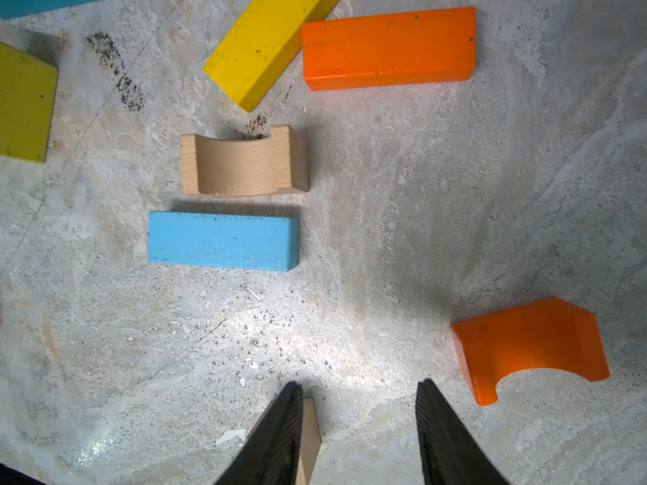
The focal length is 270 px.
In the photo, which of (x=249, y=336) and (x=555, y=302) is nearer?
(x=555, y=302)

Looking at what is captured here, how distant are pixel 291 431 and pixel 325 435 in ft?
0.339

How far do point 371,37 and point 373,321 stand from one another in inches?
5.74

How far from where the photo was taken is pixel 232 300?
0.585 feet

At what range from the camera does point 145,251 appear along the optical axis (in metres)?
0.188

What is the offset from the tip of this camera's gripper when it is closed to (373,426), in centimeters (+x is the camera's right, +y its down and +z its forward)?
(2.1, 5.5, 7.0)

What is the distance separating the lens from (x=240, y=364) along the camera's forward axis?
0.180 metres

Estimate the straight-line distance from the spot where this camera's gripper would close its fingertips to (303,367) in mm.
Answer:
83

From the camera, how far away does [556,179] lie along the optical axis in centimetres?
13.8

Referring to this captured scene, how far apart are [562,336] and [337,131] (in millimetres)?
155

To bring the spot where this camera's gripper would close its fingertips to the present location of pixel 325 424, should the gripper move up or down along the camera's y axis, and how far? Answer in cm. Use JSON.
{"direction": "down", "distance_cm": 5.5}

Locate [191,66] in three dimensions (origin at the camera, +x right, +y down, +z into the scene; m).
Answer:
(-0.080, -0.101, 0.176)

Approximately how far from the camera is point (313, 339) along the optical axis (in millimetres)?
169

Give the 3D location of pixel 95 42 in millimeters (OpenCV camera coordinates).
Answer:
(-144, -118, 187)

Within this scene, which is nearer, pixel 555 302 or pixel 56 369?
pixel 555 302

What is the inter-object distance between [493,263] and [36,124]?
291 mm

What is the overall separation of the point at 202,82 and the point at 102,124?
0.072 metres

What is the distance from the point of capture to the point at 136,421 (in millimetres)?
196

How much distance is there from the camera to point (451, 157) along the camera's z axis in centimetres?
14.8

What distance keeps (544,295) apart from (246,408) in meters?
0.190

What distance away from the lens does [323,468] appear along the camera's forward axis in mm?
172

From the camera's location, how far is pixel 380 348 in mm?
161

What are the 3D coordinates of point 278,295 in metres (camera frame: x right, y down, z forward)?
(-0.027, 0.030, 0.172)

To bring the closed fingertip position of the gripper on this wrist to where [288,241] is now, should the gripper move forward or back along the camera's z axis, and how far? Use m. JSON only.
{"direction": "forward", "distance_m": 0.059}

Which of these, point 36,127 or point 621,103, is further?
point 36,127
